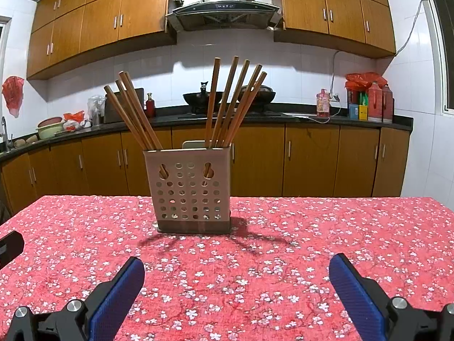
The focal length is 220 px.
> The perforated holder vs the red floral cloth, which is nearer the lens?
The red floral cloth, I think.
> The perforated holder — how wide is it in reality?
Close to 12.8 centimeters.
